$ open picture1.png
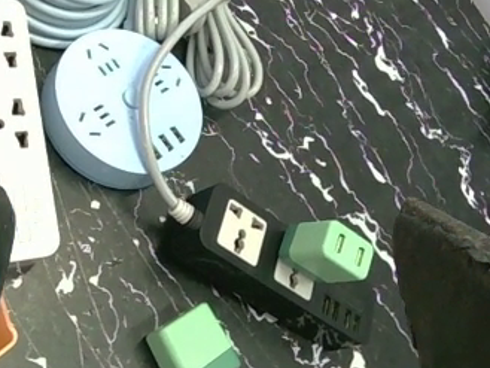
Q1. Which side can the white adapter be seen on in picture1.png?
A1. left

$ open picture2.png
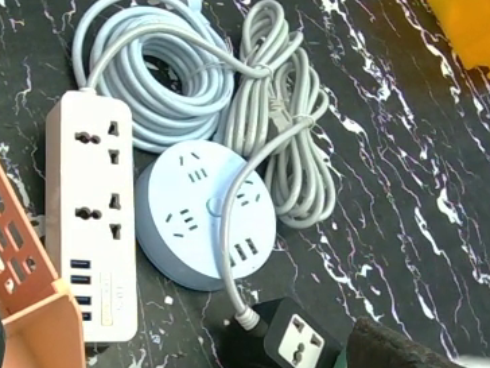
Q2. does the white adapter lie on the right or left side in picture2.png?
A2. left

